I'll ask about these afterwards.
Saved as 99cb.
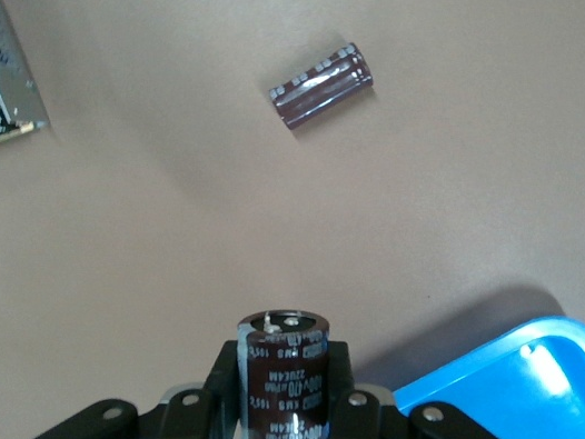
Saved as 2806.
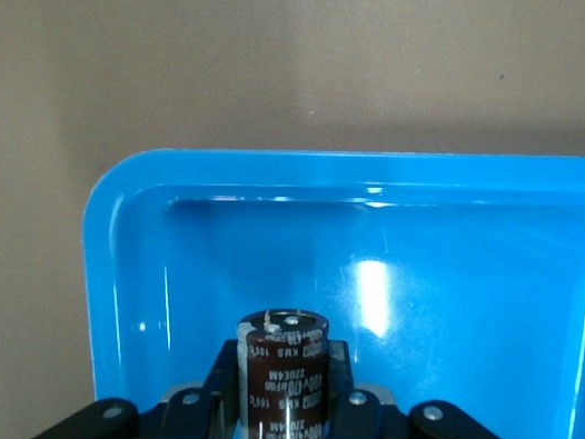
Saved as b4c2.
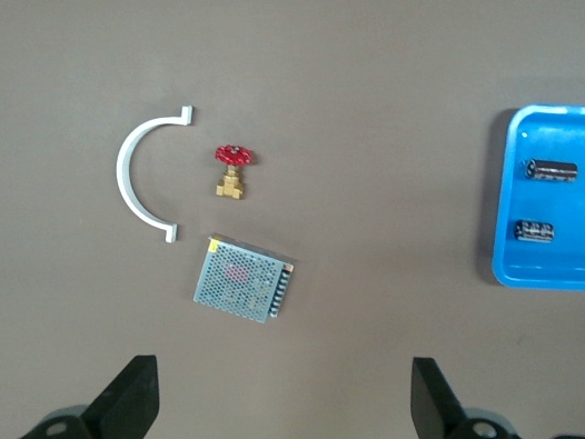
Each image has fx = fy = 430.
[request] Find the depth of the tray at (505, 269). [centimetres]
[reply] I'd estimate 62.8 centimetres.
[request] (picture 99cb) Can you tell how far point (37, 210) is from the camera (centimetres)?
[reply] It's 33.0 centimetres away.
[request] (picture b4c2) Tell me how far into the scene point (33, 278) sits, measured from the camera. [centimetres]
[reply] About 68.6 centimetres from the camera.
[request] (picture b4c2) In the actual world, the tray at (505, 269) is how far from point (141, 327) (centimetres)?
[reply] Roughly 56.8 centimetres.
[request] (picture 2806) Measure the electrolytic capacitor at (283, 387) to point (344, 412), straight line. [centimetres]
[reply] Estimated: 2.4 centimetres.
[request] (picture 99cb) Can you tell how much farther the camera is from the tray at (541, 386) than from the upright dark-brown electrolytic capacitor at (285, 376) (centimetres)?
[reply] Something like 18.4 centimetres.
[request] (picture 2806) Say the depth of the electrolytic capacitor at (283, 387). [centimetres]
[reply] Looks like 12.9 centimetres.
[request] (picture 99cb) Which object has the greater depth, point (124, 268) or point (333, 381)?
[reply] Point (124, 268) is more distant.
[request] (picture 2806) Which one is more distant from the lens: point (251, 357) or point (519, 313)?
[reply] Point (519, 313) is further.
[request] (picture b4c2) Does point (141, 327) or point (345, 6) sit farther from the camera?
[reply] Point (141, 327), it's more distant.
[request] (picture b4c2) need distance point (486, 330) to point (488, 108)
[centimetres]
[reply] The distance is about 34.2 centimetres.
